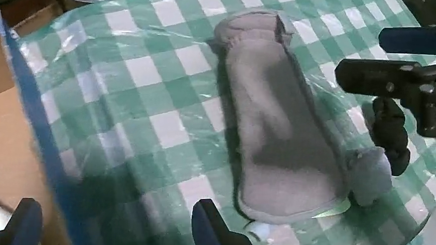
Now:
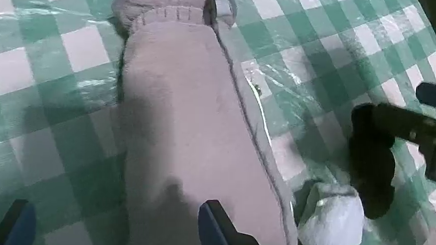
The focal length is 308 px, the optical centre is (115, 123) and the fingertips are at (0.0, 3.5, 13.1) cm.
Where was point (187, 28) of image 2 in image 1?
[268, 43]
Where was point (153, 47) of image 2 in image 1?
[249, 55]
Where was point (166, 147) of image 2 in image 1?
[266, 119]
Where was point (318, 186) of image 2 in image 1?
[356, 151]
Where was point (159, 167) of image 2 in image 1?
[264, 132]
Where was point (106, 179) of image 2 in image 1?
[217, 146]
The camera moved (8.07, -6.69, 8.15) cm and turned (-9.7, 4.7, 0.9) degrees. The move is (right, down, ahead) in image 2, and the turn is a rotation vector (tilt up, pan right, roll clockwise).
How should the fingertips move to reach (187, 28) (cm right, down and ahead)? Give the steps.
In image 1: (268, 43)
Lens distortion: too large to triangulate
Estimated depth ≈ 18.3 cm
Right of the camera ≈ 4.6 cm
Down from the camera ≈ -6.0 cm
From the fingertips = (right, down, depth) − fingertips = (4.6, -6.0, 18.3) − (0.0, 3.5, 13.1) = (4.6, -9.5, 5.2) cm
Between the fingers? no
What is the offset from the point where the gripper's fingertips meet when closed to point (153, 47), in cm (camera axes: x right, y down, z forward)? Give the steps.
In image 1: (249, 55)
Lens distortion: too large to triangulate
Estimated depth ≈ 17.9 cm
Right of the camera = (x − centre x) × depth ÷ focal length = (153 − 115) × 17.9 ÷ 308 = 2.2 cm
Down from the camera = (y − centre y) × depth ÷ focal length = (47 − 123) × 17.9 ÷ 308 = -4.4 cm
From the fingertips = (right, down, depth) − fingertips = (2.2, -4.4, 17.9) − (0.0, 3.5, 13.1) = (2.2, -7.9, 4.8) cm
Between the fingers? no
